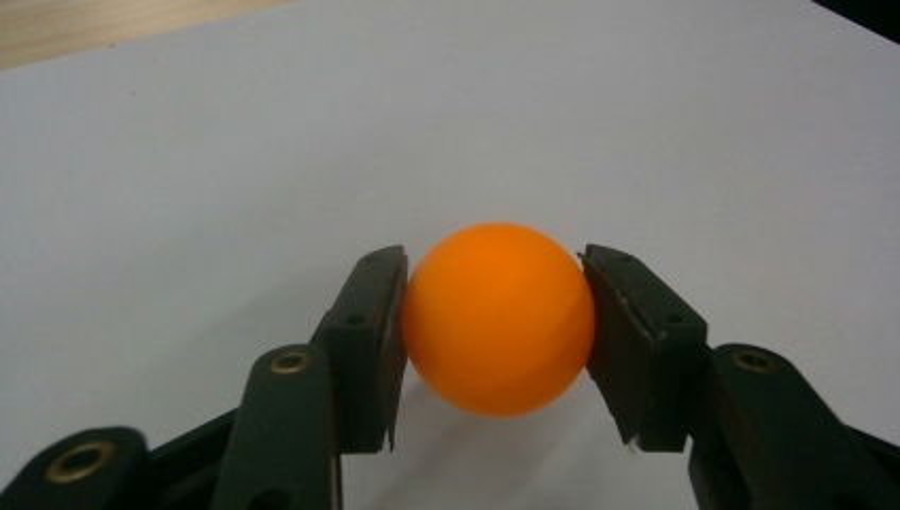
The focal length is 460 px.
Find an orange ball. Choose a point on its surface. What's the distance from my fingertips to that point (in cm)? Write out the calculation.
Where the fingertips would meet: at (489, 285), depth ≈ 11.4 cm
Orange ball: at (497, 304), depth ≈ 7.3 cm
Forward = object depth − fingertip depth = 7.3 − 11.4 = -4.1 cm
Right of the fingertips ≈ -0.2 cm
Down from the fingertips ≈ 0.0 cm
Straight-line distance = √(forward² + right² + down²) = √((-4.1)² + (-0.2)² + 0.0²) = 4.1 cm
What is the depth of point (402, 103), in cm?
20.7
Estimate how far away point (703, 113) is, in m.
0.231
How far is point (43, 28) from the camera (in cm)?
23.2
